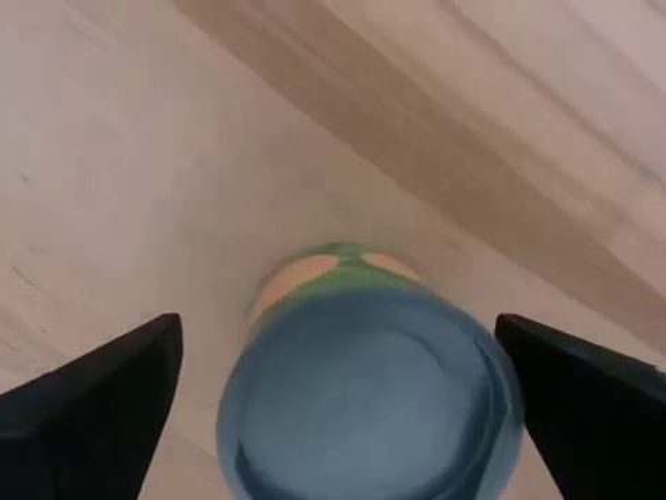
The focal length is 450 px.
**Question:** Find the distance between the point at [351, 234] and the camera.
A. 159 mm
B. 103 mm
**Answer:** A.

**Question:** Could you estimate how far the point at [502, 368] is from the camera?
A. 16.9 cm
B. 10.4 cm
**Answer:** B.

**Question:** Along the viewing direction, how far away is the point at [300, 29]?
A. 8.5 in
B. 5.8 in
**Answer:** B.

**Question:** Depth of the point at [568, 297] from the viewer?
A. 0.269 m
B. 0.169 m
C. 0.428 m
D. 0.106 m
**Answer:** B.

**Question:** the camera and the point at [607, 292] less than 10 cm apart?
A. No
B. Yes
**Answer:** A.

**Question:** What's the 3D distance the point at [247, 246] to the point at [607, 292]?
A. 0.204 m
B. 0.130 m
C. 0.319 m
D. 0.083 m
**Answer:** B.

